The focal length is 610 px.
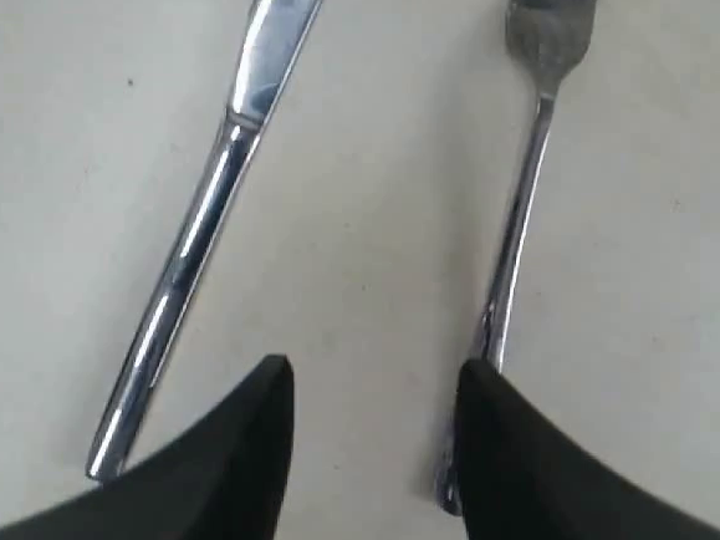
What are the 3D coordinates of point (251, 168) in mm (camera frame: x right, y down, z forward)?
(-31, -29, 172)

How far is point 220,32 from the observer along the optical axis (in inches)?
6.41

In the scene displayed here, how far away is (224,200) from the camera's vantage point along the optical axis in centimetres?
17.2

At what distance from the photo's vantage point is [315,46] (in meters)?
0.167

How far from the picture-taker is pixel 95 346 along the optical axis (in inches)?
7.04

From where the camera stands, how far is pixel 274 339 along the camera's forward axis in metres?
0.184

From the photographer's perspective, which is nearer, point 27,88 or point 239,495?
point 239,495

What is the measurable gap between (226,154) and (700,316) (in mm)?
155

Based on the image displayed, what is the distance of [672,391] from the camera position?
202mm

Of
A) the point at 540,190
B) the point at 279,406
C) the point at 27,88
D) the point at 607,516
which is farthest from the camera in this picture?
the point at 540,190

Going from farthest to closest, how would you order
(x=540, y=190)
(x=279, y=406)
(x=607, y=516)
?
(x=540, y=190) > (x=279, y=406) > (x=607, y=516)

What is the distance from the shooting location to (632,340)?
0.197 m

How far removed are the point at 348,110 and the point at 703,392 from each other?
14.7 centimetres

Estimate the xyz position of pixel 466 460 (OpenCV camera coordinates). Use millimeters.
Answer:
(19, 33, 108)

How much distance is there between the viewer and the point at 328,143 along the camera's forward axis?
173 millimetres

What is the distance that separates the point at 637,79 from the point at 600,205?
3.8 centimetres

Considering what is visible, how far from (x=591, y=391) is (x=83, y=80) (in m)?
0.176

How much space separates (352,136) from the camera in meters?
0.173

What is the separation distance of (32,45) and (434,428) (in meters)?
0.158

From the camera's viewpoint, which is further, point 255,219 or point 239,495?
point 255,219

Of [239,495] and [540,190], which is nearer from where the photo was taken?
[239,495]

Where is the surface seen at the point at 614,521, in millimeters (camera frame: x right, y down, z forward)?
(27, 26, 66)

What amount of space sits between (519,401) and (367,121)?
3.94 inches
